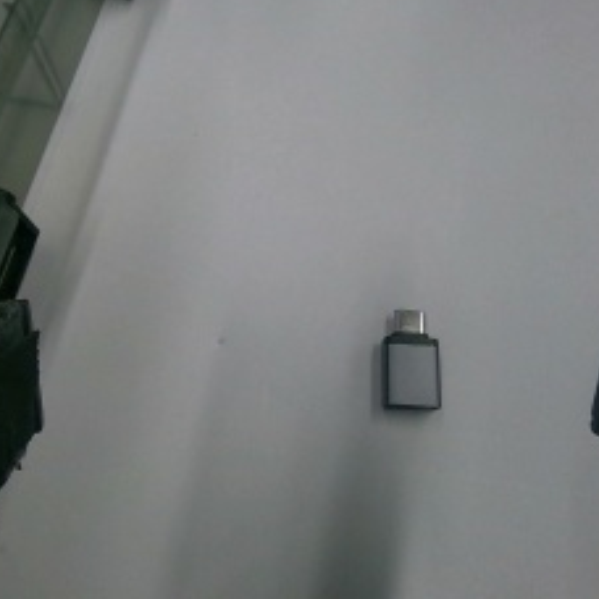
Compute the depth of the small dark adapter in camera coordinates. 14.6 cm.
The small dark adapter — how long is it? 2.6 cm.
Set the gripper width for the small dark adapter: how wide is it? 1.4 cm.
